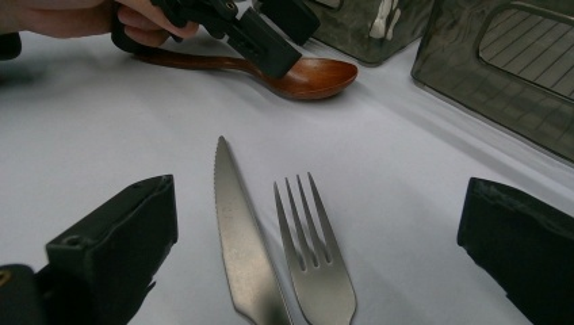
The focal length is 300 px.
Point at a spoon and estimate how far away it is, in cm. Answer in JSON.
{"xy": [317, 77], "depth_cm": 19.0}
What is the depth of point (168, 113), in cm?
20.0
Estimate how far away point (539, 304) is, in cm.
6.4
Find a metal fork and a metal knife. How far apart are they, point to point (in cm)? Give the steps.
Metal fork: at (320, 275), depth ≈ 12.4 cm
Metal knife: at (252, 279), depth ≈ 12.5 cm
Offset in the image plane ≈ 2.9 cm
Depth offset = 12.5 - 12.4 = 0.1 cm
Distance = √(offset in the image plane² + depth offset²) = √(2.9² + 0.1²) = 2.9 cm
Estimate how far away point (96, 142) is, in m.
0.187
